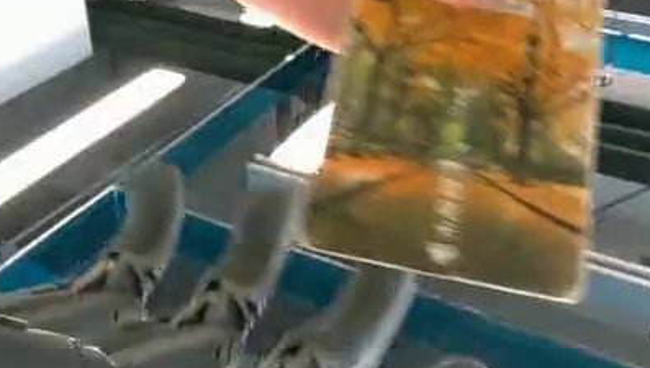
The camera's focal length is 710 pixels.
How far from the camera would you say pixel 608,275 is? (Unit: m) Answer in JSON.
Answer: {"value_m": 2.5}
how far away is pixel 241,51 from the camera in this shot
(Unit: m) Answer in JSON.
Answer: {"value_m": 4.2}
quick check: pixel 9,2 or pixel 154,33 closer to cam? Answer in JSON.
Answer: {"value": "pixel 9,2"}
